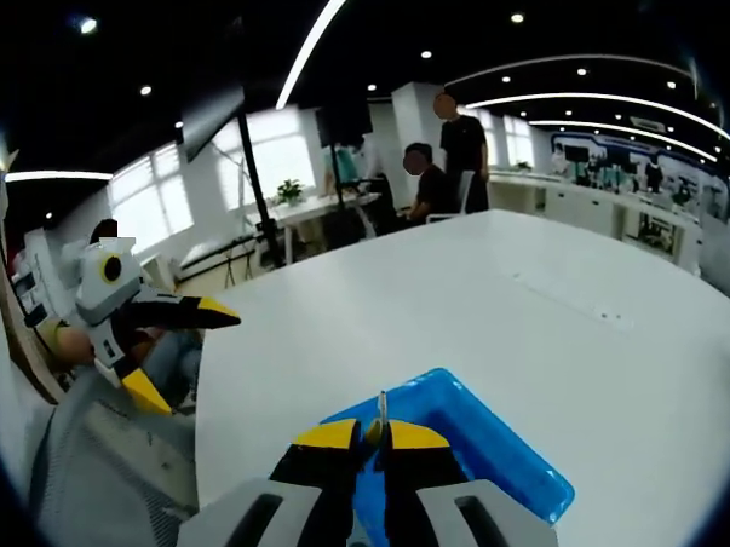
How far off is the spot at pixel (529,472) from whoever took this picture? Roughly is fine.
11 centimeters
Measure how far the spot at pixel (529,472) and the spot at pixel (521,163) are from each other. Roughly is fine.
557 centimeters
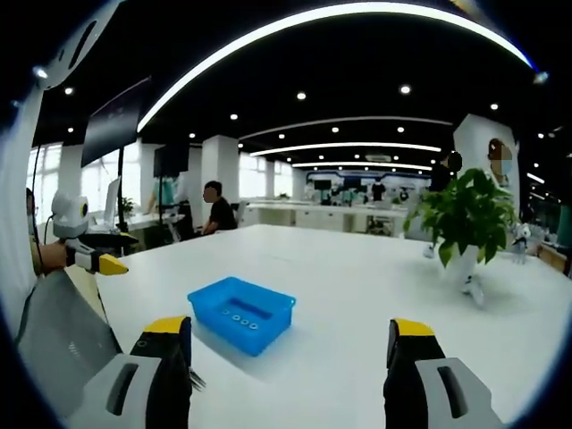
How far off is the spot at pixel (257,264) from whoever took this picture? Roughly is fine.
62 centimeters
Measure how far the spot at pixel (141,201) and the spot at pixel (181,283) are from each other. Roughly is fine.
412 centimeters
